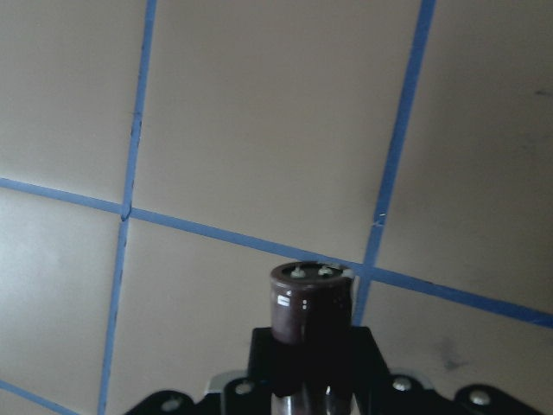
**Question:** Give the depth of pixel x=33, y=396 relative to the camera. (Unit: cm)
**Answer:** Roughly 45.3 cm from the viewpoint.

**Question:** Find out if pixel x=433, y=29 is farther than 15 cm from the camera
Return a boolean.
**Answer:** True

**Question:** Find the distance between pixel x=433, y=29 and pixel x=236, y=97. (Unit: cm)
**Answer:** 16.3 cm or so.

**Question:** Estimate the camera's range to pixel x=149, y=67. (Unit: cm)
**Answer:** Roughly 36.8 cm from the viewpoint.

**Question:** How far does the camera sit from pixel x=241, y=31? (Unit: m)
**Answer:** That's 0.337 m.

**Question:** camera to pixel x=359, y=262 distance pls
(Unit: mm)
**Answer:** About 325 mm.

